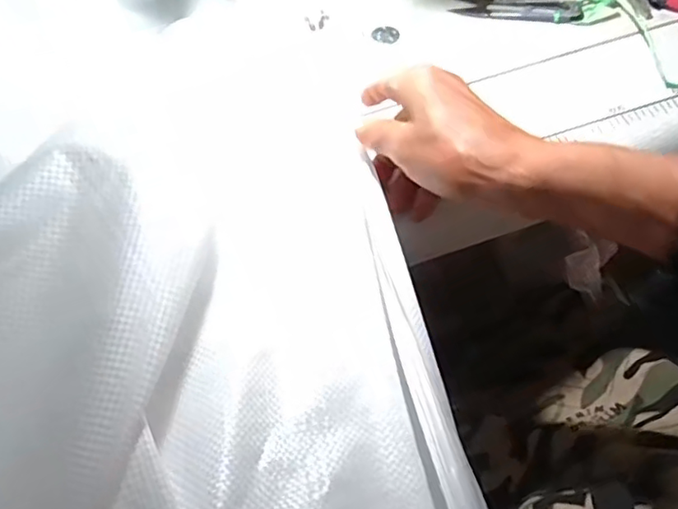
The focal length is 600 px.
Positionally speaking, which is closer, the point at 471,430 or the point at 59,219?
the point at 59,219

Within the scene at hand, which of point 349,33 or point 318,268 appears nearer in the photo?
point 318,268

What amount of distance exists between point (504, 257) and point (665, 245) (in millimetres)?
363

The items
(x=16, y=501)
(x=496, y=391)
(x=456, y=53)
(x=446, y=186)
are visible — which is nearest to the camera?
(x=16, y=501)

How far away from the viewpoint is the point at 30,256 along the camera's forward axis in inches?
10.79

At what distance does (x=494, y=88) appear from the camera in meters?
0.433

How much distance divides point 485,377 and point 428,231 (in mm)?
261

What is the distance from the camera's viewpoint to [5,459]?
253mm

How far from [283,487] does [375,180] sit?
7.17 inches

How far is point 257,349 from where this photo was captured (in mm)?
308

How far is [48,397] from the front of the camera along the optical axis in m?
0.258

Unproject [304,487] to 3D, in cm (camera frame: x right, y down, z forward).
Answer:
(-1.4, 10.4, 27.0)

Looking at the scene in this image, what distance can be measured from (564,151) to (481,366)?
1.119 feet

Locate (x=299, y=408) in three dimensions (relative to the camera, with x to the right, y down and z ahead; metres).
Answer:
(-0.018, 0.075, 0.295)

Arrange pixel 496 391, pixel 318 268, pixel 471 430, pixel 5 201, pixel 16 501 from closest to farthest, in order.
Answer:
pixel 16 501 → pixel 5 201 → pixel 318 268 → pixel 471 430 → pixel 496 391

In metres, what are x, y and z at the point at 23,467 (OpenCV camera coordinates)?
(-0.121, 0.083, 0.251)

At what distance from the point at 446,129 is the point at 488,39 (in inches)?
7.35

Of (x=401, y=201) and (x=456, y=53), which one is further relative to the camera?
(x=456, y=53)

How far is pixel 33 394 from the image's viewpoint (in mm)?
258

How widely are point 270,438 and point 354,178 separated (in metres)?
0.161

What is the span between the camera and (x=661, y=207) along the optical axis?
265 millimetres

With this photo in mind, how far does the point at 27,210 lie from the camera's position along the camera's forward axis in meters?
0.278

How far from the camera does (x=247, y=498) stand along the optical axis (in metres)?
0.260
